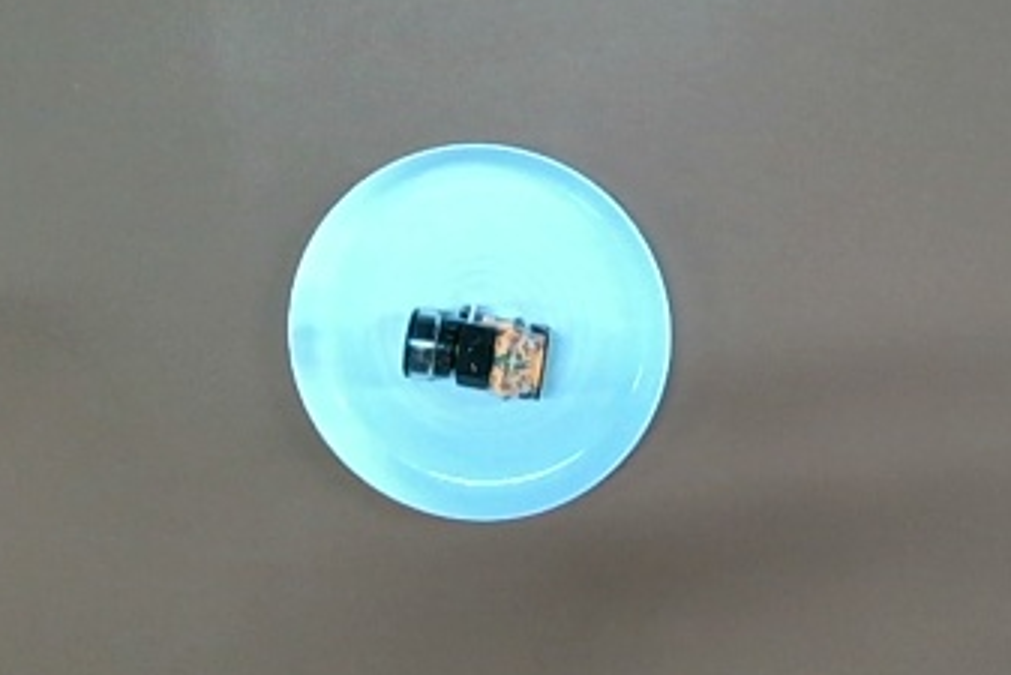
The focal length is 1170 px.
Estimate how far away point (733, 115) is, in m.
0.562
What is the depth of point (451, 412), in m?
0.580
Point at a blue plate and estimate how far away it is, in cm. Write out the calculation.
Location: (502, 229)
Edge pixels: (345, 198), (614, 467)
Size in pixels = √((614 - 345)² + (467 - 198)²) = 380 px
True size ≈ 18.4 cm
Distance from the camera = focal length · true size / size in pixels = 1170 · 18.4 / 380 = 56.7 cm
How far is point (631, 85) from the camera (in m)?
0.559
